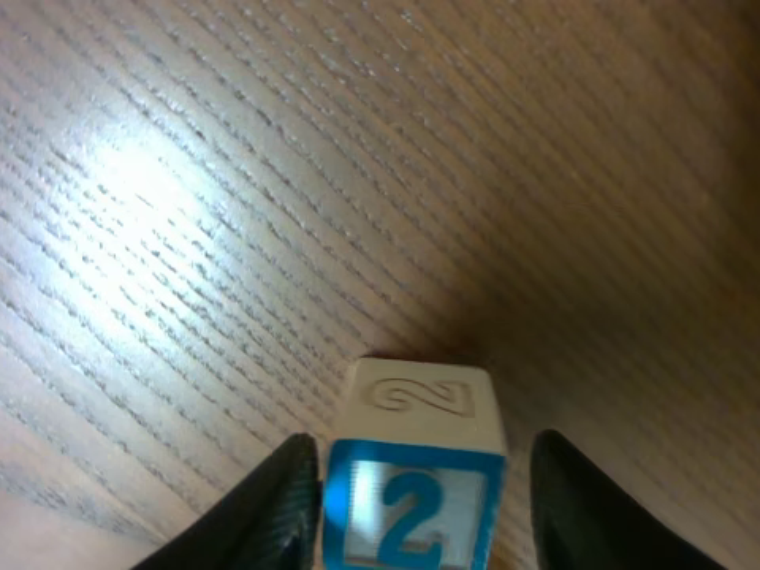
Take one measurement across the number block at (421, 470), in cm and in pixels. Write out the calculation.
Actual size ≈ 2.8 cm
Edge pixels: (330, 462), (502, 477)
Size in pixels = √((502 - 330)² + (477 - 462)²) = 173 px
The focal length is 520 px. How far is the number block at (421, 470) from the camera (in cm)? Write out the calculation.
Depth = focal length · actual size / size in pixels = 520 · 2.8 / 173 = 8.4 cm
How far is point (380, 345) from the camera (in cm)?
11.2
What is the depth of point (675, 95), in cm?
9.5
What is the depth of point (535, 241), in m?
0.104
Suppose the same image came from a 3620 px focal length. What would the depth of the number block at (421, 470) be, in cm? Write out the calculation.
Depth = focal length · actual size / size in pixels = 3620 · 2.8 / 173 = 58.6 cm
